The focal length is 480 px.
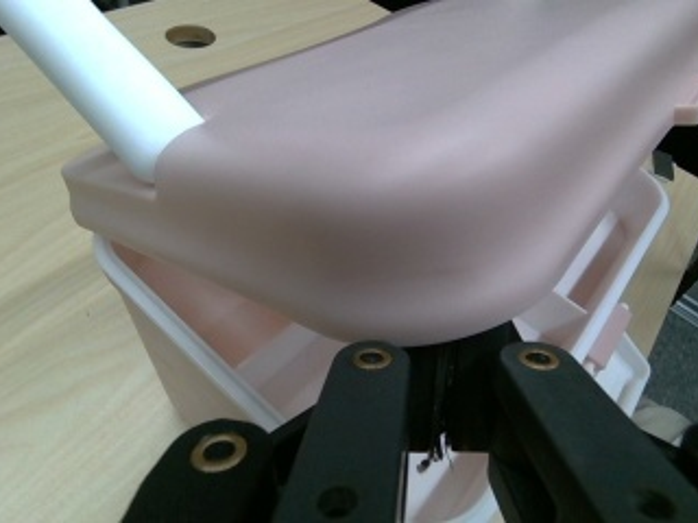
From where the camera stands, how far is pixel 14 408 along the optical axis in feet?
0.823

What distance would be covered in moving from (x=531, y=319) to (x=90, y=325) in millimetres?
243

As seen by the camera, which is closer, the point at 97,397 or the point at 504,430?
the point at 504,430

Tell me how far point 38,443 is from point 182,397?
90 mm

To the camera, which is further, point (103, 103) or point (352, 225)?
point (103, 103)

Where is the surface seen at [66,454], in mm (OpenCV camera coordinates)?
(-137, 94, 240)

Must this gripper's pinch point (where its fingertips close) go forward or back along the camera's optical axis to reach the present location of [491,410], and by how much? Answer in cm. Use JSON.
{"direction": "back", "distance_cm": 3.5}

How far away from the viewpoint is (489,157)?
0.244 feet

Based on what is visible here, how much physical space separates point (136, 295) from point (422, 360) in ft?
0.339

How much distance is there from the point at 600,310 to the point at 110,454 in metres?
0.236

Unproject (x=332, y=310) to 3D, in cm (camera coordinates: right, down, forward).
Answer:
(-0.3, 0.9, 8.5)

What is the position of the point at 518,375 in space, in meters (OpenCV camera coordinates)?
(0.025, 0.017, 0.068)

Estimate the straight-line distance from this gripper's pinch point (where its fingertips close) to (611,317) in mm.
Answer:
100

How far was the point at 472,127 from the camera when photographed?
3.05 inches

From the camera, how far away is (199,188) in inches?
3.65

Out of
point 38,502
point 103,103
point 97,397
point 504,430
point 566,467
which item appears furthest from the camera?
point 97,397

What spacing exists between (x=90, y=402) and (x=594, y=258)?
267 mm

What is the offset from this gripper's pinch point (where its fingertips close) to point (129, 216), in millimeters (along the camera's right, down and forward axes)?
(-73, -19, 10)

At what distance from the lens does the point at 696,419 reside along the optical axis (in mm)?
1008

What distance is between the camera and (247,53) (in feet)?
1.633

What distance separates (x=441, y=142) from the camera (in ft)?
0.245

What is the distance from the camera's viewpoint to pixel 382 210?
72mm

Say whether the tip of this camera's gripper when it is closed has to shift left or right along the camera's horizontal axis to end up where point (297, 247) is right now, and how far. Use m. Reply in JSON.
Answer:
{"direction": "left", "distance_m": 0.027}

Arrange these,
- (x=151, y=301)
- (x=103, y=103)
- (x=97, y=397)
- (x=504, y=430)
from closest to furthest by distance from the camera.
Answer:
(x=504, y=430) < (x=103, y=103) < (x=151, y=301) < (x=97, y=397)

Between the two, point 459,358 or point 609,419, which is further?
point 459,358

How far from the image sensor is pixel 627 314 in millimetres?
172

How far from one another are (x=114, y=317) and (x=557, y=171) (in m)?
0.275
